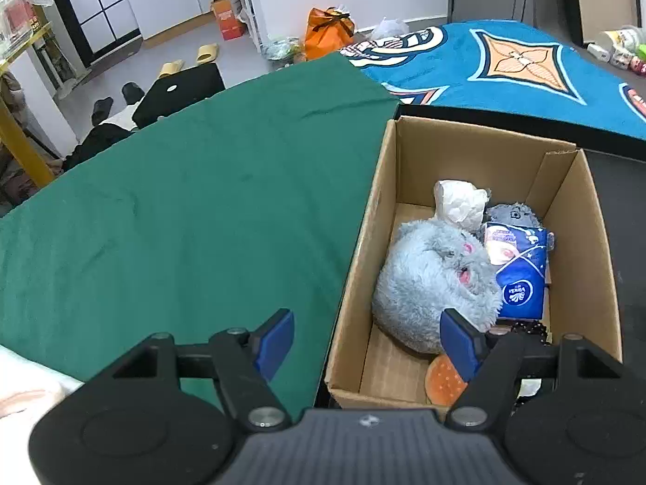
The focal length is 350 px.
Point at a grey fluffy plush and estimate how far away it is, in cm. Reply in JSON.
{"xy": [422, 280], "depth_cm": 18.5}
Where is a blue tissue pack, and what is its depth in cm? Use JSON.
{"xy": [517, 251], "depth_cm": 22.4}
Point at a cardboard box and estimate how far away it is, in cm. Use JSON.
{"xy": [231, 28], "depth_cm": 153.7}
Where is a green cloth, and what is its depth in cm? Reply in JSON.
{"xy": [226, 215], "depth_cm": 33.5}
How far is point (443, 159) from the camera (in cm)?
25.4
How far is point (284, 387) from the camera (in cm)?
23.3
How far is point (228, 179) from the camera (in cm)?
36.5
